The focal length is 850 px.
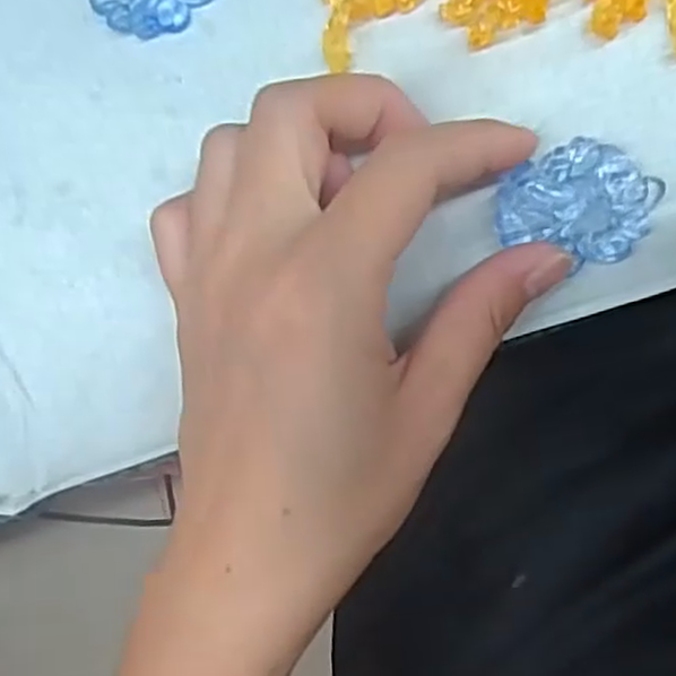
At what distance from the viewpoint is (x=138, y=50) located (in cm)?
23.0

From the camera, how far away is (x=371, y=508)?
0.180m

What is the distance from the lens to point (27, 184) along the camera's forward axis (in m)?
0.239

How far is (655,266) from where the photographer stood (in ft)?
0.679

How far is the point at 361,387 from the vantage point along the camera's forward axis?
0.571 ft

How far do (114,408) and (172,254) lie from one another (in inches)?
1.99

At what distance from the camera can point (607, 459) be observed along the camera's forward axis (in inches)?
12.15

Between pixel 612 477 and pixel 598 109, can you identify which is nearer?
pixel 598 109

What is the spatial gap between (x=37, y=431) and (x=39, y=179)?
0.226ft

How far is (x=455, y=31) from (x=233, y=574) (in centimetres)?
14.2

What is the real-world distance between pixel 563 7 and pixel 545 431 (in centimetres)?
15.9

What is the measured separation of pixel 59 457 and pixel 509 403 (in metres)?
0.164

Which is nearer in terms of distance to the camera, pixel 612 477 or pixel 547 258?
pixel 547 258

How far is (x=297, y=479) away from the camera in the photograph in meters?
0.174

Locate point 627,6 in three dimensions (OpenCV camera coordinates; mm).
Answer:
(69, -79, 201)

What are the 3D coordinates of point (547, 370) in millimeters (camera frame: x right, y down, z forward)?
(80, 12, 320)

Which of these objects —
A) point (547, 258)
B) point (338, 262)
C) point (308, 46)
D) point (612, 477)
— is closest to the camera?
point (338, 262)

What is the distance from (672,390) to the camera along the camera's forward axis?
30.8 cm

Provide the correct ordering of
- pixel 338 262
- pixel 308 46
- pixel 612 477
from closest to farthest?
1. pixel 338 262
2. pixel 308 46
3. pixel 612 477

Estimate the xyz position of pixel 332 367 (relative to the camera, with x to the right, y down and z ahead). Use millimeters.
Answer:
(-1, 6, 170)

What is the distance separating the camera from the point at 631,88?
0.206 meters

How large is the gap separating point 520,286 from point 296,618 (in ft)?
0.297

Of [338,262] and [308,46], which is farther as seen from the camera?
[308,46]
